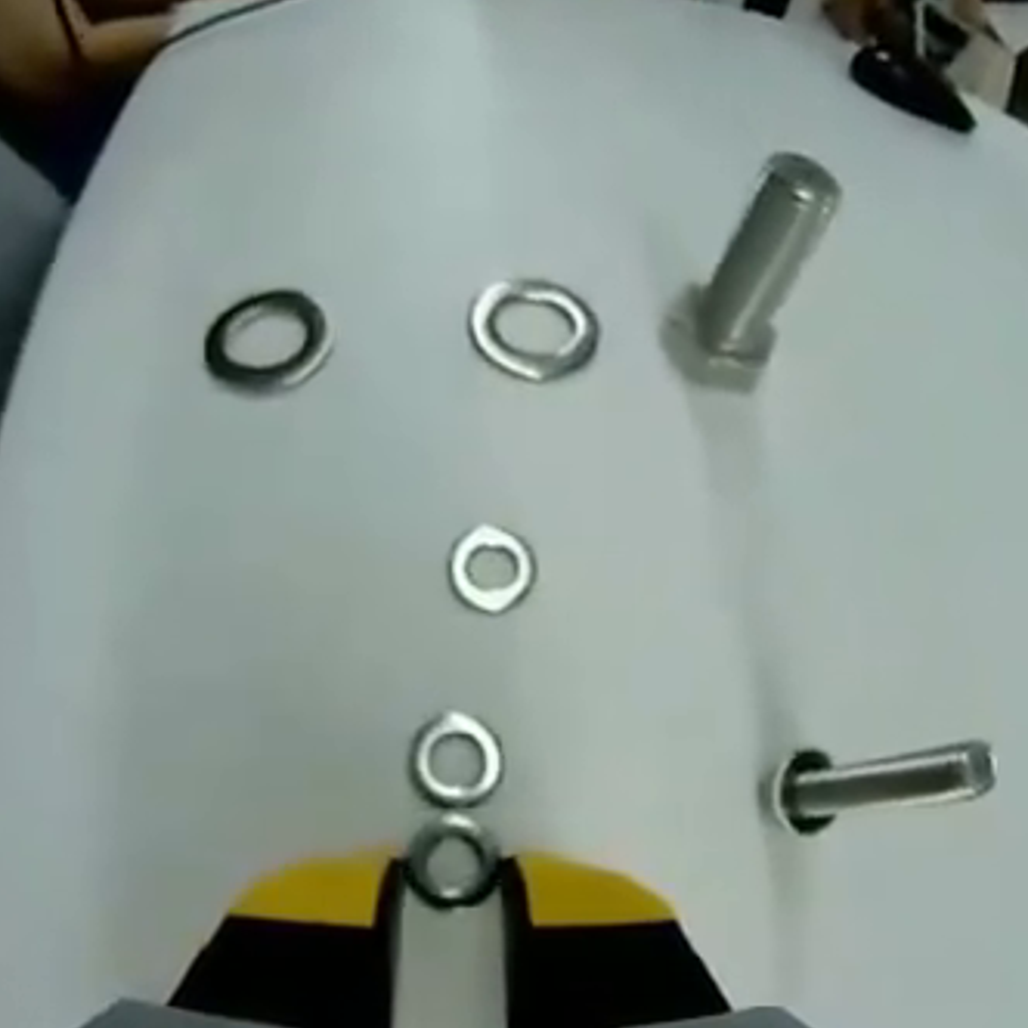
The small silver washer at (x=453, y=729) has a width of 18mm.
